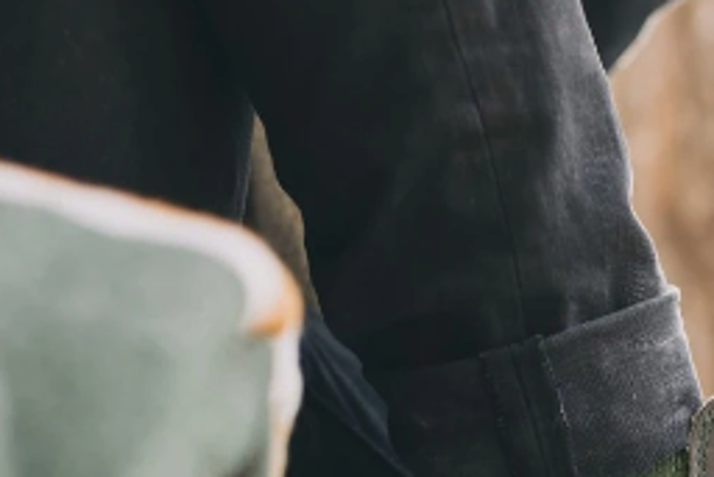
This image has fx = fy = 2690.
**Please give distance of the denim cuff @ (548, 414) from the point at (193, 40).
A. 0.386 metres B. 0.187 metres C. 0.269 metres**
B.

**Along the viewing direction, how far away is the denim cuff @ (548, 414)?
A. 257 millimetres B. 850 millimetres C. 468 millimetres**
B.

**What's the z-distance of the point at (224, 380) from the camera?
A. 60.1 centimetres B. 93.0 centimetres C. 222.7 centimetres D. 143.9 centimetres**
A.

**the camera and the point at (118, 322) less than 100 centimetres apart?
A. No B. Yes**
B.

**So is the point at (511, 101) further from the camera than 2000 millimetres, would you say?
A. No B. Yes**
A.

